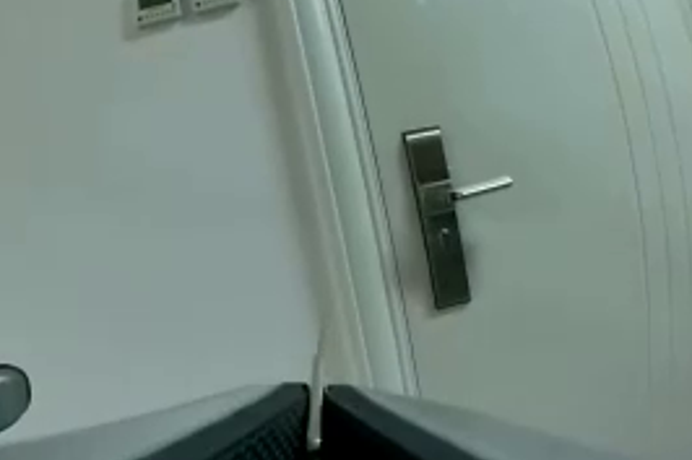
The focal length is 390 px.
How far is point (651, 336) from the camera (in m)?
0.702
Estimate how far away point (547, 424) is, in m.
0.690
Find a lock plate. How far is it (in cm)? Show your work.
Pixel: (440, 222)
Opposite edges: (423, 127), (458, 306)
Size in pixels = sqrt((458 - 423)^2 + (306 - 127)^2) = 182 px
True size ≈ 32.9 cm
Depth = focal length * true size / size in pixels = 390 * 32.9 / 182 = 70.5 cm
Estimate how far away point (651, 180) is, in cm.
70.1
